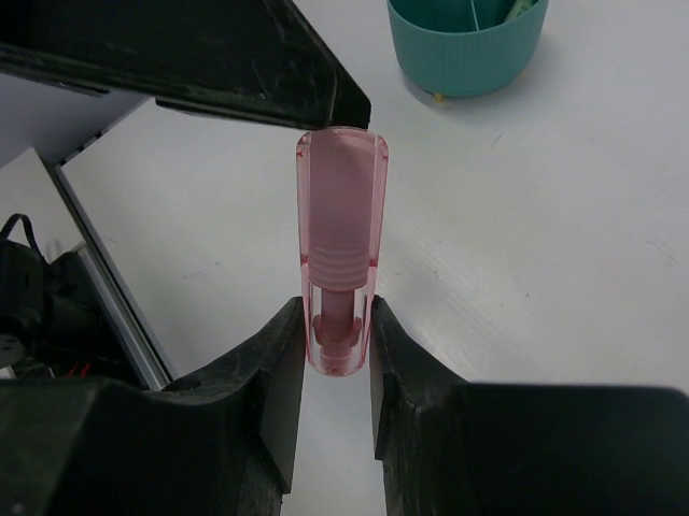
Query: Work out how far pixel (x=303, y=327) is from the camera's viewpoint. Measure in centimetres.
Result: 13.1
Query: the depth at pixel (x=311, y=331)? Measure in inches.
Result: 5.6
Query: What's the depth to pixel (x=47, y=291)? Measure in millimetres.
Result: 365
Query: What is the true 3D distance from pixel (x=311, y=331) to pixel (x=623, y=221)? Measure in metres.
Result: 0.332
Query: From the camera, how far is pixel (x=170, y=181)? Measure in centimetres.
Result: 48.4
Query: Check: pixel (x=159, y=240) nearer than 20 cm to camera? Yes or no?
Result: No
